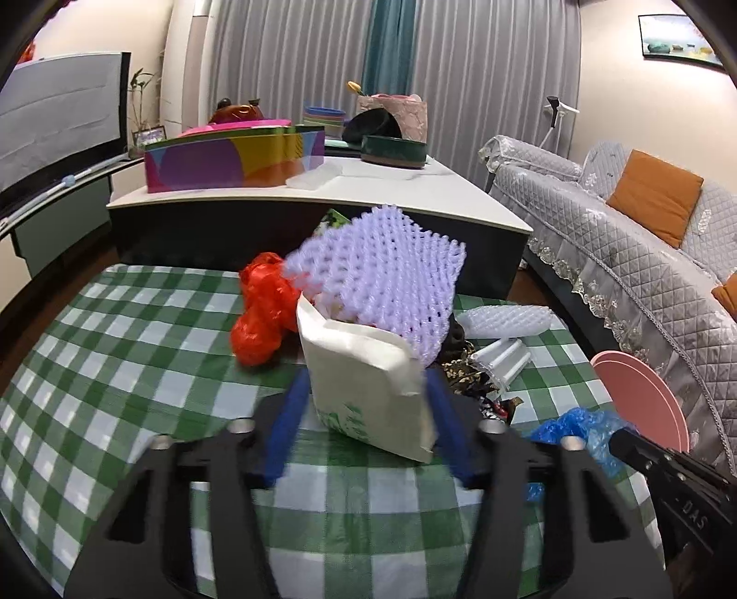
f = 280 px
In camera coordinates, the surface at x=229, y=159 has a depth of 11.1 inches.
In camera coordinates, the surface at x=200, y=487 has a depth of 5.0 inches.
In camera coordinates, the surface at x=288, y=104 has a depth of 64.7 inches.
In camera coordinates, the surface at x=430, y=517 has a depth of 5.2 inches.
In camera coordinates, the surface at x=160, y=322 has a depth of 9.4 inches.
